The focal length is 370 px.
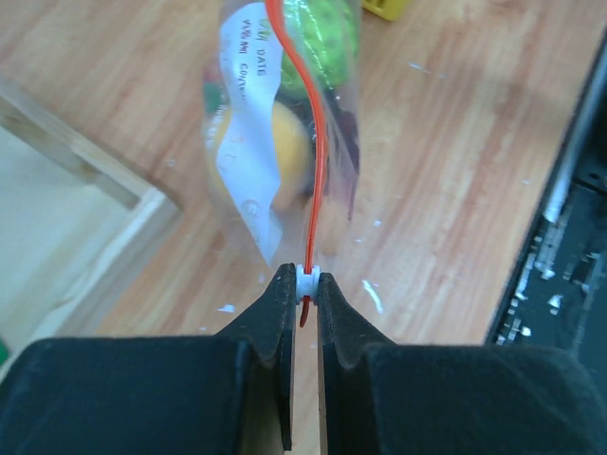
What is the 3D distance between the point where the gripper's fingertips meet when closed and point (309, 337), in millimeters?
207

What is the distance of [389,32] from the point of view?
426 millimetres

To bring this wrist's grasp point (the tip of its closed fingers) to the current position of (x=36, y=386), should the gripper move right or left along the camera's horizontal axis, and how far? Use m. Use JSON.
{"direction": "left", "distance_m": 0.023}

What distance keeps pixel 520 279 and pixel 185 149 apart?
14.25 inches

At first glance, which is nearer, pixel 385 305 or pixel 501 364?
pixel 501 364

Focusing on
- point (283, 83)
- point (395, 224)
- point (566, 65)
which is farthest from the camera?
point (566, 65)

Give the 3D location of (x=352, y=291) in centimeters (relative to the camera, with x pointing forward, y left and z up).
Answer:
(35.3, -4.1, -5.8)

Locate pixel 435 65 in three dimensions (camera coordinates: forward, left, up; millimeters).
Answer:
(417, -143, 187)

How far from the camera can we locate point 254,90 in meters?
0.173

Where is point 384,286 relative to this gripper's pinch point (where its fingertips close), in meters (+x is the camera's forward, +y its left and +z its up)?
(0.205, -0.073, -0.035)

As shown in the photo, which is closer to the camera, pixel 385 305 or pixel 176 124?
pixel 385 305

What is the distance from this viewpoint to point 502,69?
0.418m

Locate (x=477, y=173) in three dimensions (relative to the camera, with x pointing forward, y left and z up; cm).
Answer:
(38.6, -17.6, 6.0)

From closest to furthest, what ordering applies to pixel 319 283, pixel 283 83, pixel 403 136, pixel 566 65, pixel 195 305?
1. pixel 319 283
2. pixel 283 83
3. pixel 195 305
4. pixel 403 136
5. pixel 566 65

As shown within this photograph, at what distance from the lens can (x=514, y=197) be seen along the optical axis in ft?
1.249

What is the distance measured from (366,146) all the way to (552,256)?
21.7 centimetres

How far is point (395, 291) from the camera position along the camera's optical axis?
1.160ft

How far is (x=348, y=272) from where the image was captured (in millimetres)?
357

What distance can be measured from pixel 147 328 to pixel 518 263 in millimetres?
362

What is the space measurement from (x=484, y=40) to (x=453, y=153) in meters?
0.154

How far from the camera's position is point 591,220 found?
1.232 ft

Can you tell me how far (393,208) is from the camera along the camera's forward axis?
1.228 ft

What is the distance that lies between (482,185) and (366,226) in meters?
0.131

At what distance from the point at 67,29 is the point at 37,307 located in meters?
0.311

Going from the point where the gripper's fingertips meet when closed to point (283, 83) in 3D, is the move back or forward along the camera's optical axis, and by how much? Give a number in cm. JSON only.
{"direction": "forward", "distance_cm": 2.1}

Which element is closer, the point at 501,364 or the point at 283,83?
the point at 501,364

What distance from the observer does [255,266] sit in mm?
356
